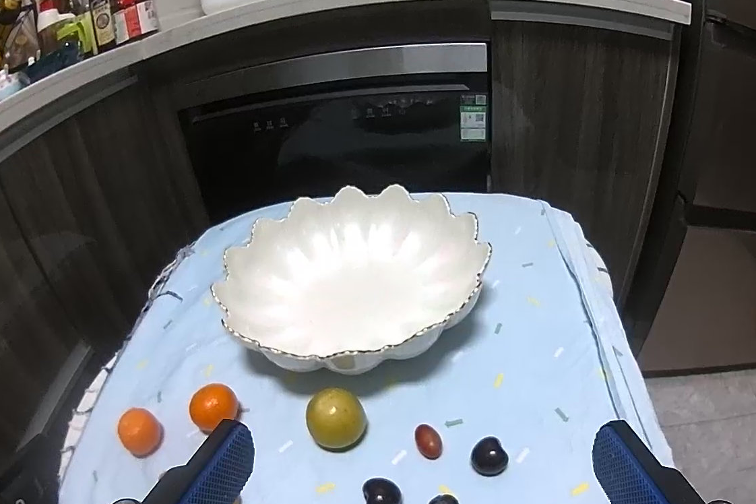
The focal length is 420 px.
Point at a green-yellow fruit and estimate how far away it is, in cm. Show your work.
Position in the image: (336, 419)
Edges: (321, 390), (349, 446)
Apparent size = √((349 - 321)² + (446 - 390)²) = 63 px
Actual size ≈ 4.9 cm
Depth = focal length · actual size / apparent size = 420 · 4.9 / 63 = 32.7 cm
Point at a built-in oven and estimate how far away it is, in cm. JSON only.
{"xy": [370, 118], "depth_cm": 64.9}
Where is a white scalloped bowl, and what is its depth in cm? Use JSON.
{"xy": [348, 286], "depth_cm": 46.4}
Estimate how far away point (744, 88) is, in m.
0.446
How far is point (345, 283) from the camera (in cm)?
46.8
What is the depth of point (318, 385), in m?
0.367
